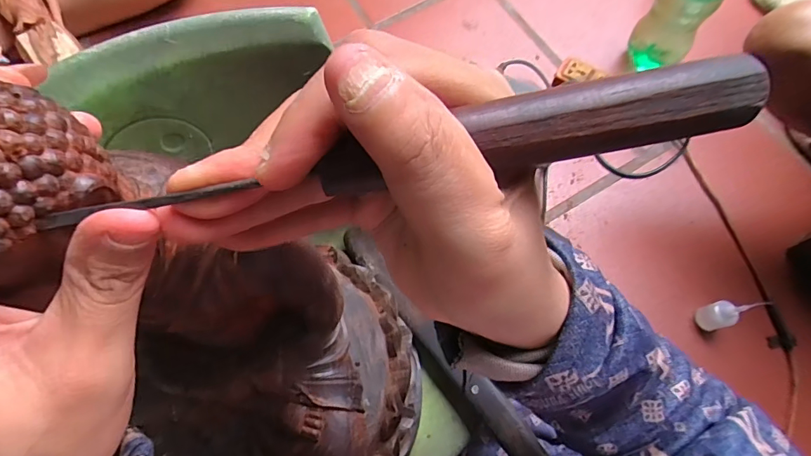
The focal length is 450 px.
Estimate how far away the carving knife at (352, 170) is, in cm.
12.0
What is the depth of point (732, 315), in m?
0.63
